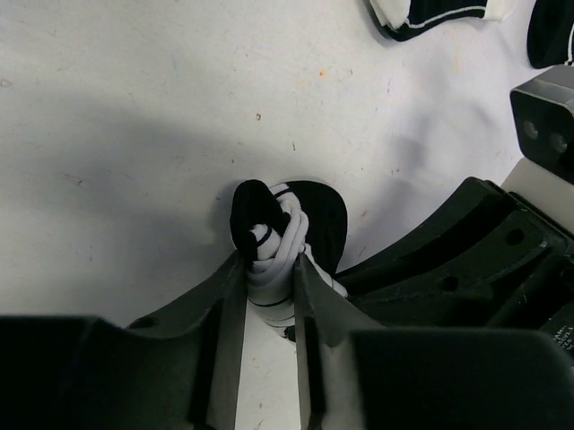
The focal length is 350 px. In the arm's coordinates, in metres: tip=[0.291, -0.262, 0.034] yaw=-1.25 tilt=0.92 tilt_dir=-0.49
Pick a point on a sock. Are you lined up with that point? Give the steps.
Sock: pixel (405, 18)
Spot straight below the gripper: (271, 258)
Gap right in the image: about 0.084 m
Gap up in the image: about 0.104 m
Image right, in the arm's axes = (cos(yaw), sin(yaw)) = (cos(-1.25), sin(-1.25)) = (0.315, -0.949)
Image up, in the arm's axes = (-sin(yaw), cos(yaw)) = (0.949, 0.315)
Move = gap right * image right + gap up * image up = 0.084 * (0.315, -0.949) + 0.104 * (0.949, 0.315) = (0.125, -0.047) m
Target = tip + move = (0.291, -0.262) + (0.125, -0.047) = (0.416, -0.309) m
Length of the move = sqrt(0.125^2 + (-0.047)^2) = 0.134 m
Lined up (within 0.02 m)? 0.134 >= 0.02, so no
